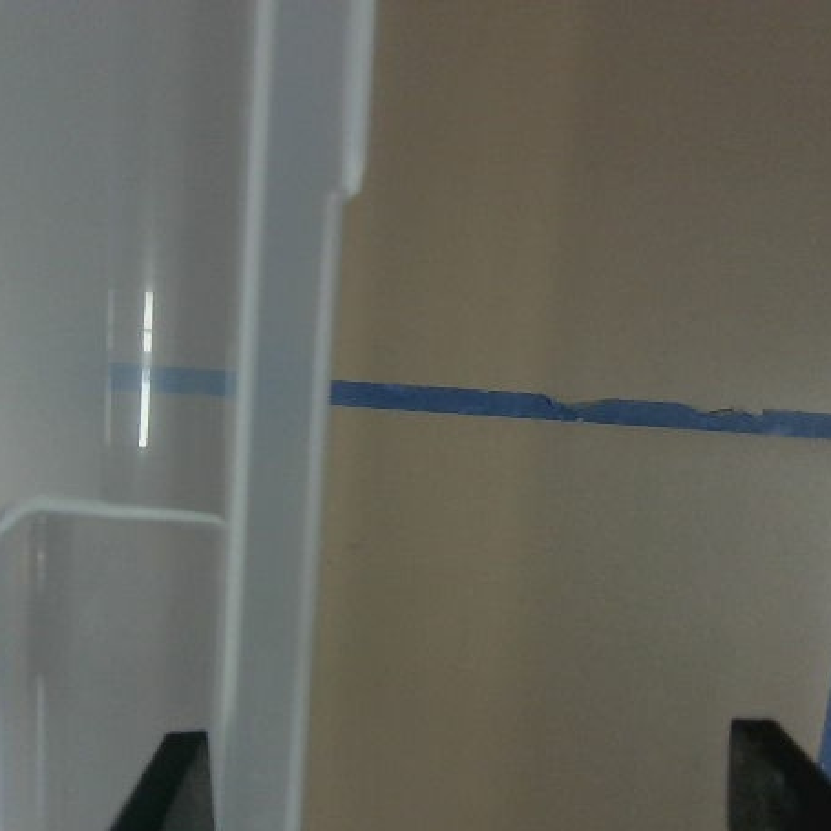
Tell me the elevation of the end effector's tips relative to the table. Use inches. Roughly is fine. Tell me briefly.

To bring its tips level with the table, the hand must descend 7 inches.

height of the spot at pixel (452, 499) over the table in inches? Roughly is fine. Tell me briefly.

Relative to the table, the height of the spot at pixel (452, 499) is 0 inches.

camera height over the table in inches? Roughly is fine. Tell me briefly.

The lens's height over the table is 13 inches.

